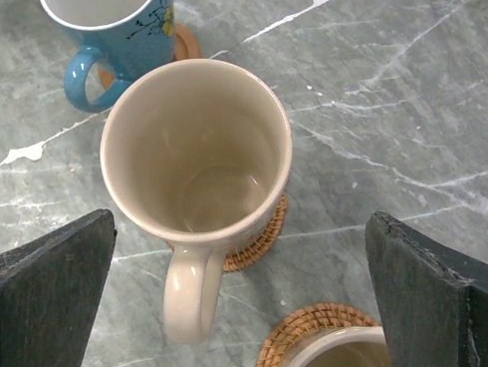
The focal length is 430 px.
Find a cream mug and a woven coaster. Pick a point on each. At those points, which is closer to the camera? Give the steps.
Cream mug: at (196, 137), depth: about 27.7 cm
Woven coaster: at (246, 256), depth: about 33.0 cm
Compare the depths: 27.7 < 33.0
Closer to the camera: cream mug
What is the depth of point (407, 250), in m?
0.106
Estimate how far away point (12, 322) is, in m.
0.089
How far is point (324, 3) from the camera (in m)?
0.401
